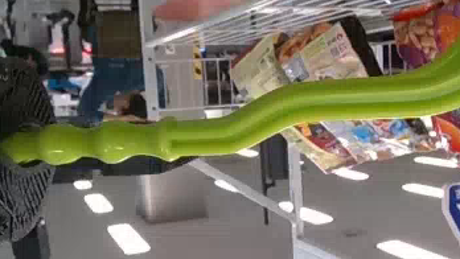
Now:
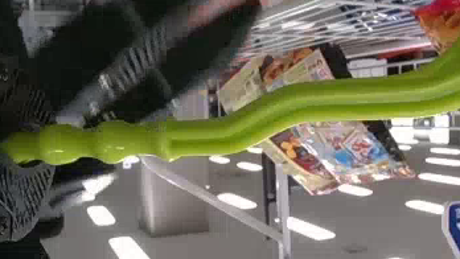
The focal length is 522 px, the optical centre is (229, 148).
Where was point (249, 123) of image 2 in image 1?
moved
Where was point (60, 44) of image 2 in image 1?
moved
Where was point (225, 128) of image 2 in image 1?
moved
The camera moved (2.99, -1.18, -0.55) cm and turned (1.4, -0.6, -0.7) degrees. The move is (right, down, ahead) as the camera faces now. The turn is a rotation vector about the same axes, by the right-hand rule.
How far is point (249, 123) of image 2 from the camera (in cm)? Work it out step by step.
Same point in image 1: it moved, so can't triangulate
Depth by eye ≈ 15.4 cm
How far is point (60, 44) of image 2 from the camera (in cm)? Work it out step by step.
Same point in image 1: it moved, so can't triangulate
Depth by eye ≈ 19.0 cm
